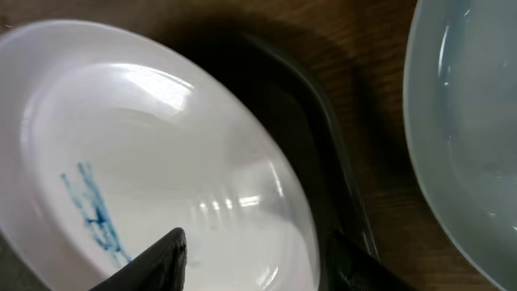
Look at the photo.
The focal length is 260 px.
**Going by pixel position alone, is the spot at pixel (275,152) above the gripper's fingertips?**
yes

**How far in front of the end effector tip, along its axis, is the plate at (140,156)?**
about 4.8 cm

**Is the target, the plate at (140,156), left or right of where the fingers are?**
left

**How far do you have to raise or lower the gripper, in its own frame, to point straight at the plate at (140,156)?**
up: 1.0 cm

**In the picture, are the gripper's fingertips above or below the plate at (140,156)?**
below

